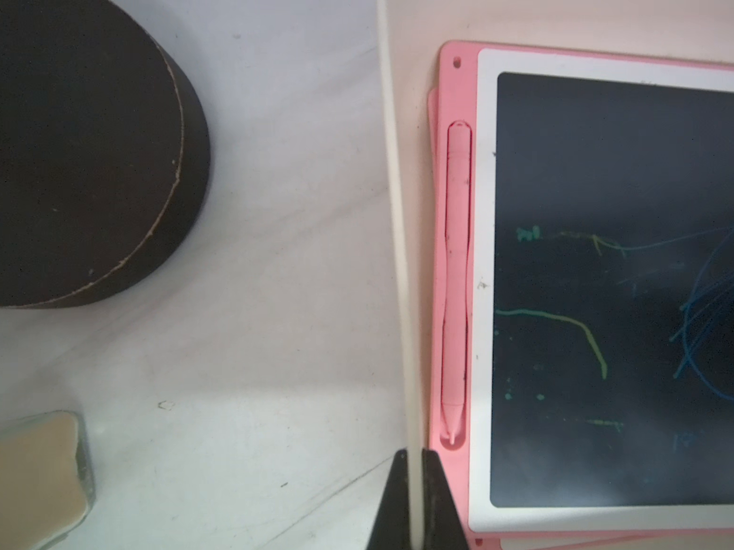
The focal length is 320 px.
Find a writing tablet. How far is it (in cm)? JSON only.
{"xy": [659, 282], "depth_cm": 12.7}
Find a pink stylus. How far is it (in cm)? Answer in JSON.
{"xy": [460, 133], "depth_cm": 12.5}
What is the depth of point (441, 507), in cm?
7.1
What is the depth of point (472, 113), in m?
0.126
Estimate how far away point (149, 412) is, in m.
0.130
